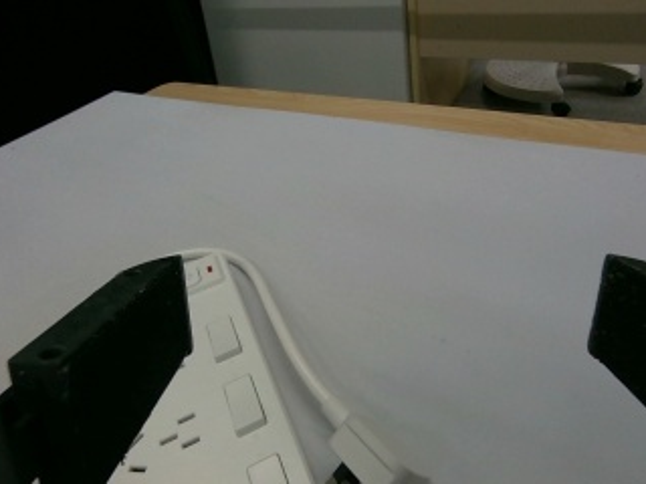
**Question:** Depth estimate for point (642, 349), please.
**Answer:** About 77 mm

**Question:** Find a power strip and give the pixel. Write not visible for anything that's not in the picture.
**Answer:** (225, 402)

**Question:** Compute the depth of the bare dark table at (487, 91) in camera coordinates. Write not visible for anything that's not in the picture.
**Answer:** not visible

